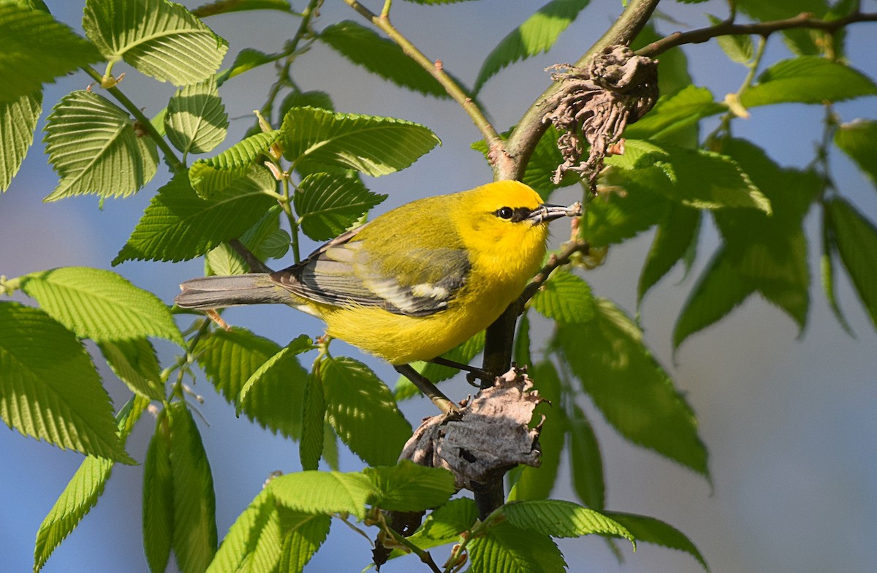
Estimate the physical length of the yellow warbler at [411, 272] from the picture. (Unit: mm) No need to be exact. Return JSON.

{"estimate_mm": 125}

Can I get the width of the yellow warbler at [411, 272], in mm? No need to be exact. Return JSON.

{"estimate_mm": 46}

